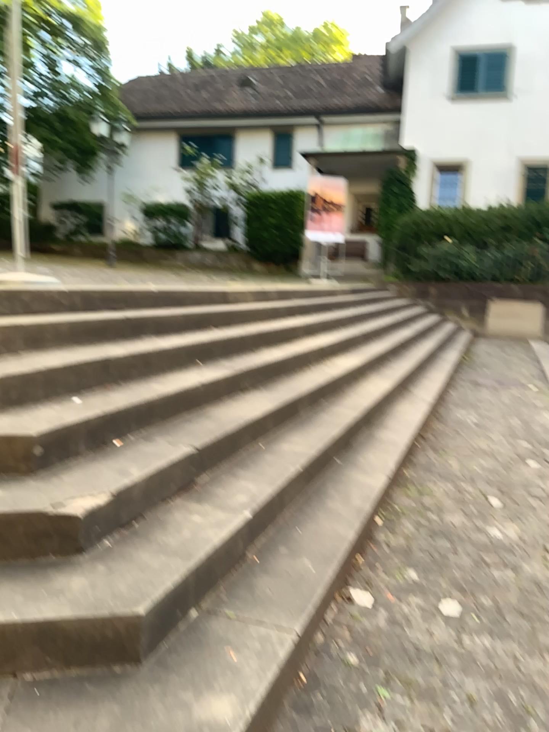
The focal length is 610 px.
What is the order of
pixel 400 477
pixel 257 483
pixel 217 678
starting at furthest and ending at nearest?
pixel 400 477, pixel 257 483, pixel 217 678

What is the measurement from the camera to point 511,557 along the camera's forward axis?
2977 millimetres

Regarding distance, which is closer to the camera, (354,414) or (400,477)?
(400,477)

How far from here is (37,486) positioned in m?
2.08

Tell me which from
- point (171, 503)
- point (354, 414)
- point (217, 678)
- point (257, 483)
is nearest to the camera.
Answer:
point (217, 678)

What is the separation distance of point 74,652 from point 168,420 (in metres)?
1.46

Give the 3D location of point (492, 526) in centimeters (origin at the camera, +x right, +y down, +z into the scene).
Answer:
(120, 93, 338)

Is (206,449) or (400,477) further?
(400,477)

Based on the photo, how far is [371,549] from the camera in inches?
106

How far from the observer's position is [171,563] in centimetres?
199

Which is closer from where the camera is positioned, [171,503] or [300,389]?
[171,503]

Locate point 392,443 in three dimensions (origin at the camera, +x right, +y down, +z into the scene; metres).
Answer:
(0.81, 0.58, 4.19)

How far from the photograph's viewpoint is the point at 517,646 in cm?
219

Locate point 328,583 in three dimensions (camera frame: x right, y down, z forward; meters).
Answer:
(0.20, 0.83, 2.25)

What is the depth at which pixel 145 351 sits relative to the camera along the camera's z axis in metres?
3.60

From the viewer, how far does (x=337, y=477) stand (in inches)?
126

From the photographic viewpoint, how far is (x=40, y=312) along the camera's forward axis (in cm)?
347

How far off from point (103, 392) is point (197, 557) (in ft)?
3.69

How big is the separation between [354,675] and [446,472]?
2529 millimetres

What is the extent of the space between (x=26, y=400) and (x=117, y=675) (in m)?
1.33

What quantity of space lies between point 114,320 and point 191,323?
2.81 feet

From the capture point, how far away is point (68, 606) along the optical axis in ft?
5.65

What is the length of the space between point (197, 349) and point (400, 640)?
240 centimetres
